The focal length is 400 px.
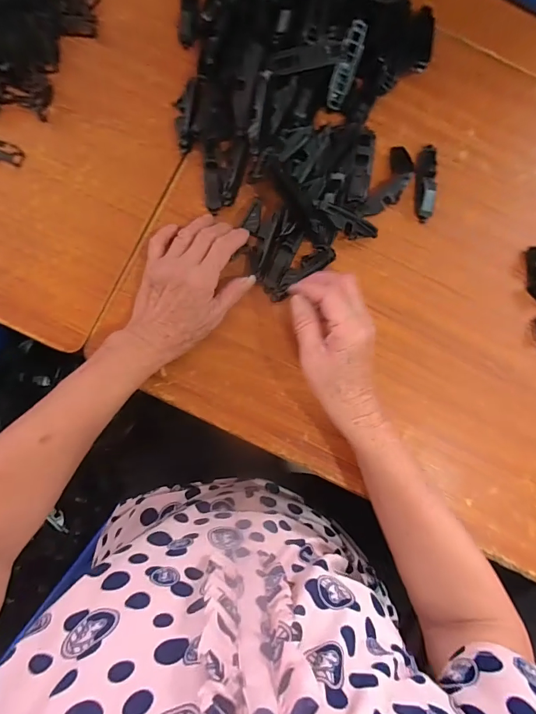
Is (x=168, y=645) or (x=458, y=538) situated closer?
(x=168, y=645)

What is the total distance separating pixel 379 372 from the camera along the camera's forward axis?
419mm

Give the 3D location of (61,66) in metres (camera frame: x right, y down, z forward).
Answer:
(-0.221, -0.311, 0.430)

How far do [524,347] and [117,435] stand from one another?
0.633 meters

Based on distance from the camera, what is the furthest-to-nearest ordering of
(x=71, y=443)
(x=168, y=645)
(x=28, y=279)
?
(x=28, y=279) → (x=71, y=443) → (x=168, y=645)

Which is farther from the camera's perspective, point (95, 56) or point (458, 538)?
point (95, 56)

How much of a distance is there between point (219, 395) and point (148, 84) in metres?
0.343

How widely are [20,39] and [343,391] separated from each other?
49.4 cm

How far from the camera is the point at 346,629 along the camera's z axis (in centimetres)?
25.8

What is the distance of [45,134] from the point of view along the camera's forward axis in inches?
16.79

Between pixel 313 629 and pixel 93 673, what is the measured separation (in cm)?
12.5

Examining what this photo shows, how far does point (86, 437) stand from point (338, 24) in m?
0.455

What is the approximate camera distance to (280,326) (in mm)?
410

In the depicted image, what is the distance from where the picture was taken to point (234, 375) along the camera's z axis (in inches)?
16.27

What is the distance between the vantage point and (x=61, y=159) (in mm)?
425

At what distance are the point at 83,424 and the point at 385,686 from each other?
0.277 metres

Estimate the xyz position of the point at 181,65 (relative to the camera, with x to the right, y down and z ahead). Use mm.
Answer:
(-94, -316, 435)

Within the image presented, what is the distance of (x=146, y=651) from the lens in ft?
0.725

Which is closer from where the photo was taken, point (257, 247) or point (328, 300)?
point (328, 300)

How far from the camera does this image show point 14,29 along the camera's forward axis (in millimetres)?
423

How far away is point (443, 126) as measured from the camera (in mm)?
443

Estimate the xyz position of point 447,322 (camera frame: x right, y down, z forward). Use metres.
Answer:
(0.191, -0.036, 0.428)

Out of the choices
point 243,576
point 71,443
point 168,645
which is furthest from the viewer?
point 71,443
